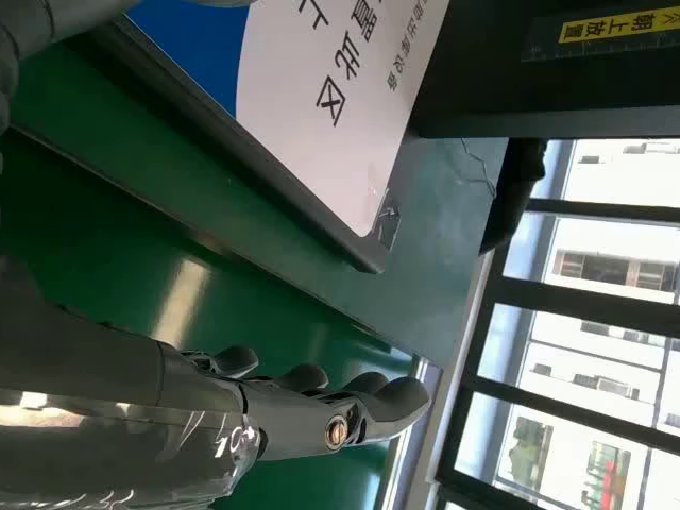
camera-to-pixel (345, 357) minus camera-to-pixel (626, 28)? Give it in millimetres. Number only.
148
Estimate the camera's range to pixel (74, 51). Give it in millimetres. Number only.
227
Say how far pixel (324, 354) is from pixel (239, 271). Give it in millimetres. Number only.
168
